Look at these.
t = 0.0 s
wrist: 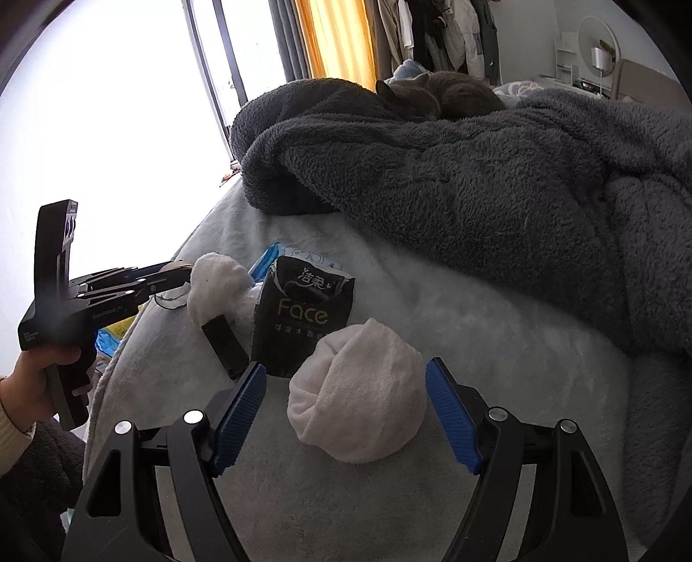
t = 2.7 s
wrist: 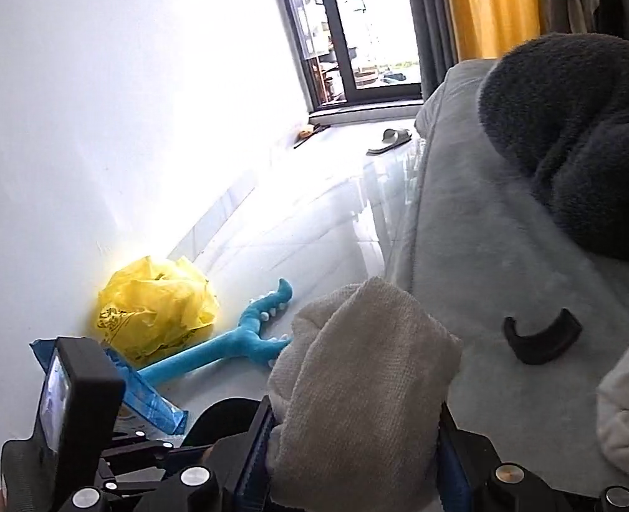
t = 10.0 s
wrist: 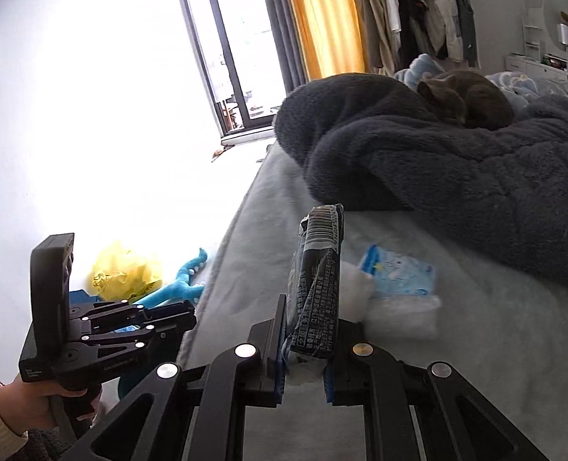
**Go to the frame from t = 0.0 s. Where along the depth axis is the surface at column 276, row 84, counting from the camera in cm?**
165.5

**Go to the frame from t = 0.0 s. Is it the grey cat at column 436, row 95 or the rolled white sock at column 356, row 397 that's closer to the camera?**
rolled white sock

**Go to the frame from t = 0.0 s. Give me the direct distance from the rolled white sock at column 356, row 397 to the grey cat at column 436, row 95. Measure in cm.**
48.2

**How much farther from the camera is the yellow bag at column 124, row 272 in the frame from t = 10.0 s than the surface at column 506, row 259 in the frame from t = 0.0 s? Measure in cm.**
72.0

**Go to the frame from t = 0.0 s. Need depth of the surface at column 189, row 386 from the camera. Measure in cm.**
16.3

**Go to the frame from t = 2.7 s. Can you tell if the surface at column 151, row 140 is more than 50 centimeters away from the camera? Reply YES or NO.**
YES

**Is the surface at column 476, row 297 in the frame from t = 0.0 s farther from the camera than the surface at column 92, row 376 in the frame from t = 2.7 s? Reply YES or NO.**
YES

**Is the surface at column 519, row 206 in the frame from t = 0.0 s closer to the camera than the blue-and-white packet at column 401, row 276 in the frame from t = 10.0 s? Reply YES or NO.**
YES

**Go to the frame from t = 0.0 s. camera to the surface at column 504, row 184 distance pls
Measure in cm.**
17.9

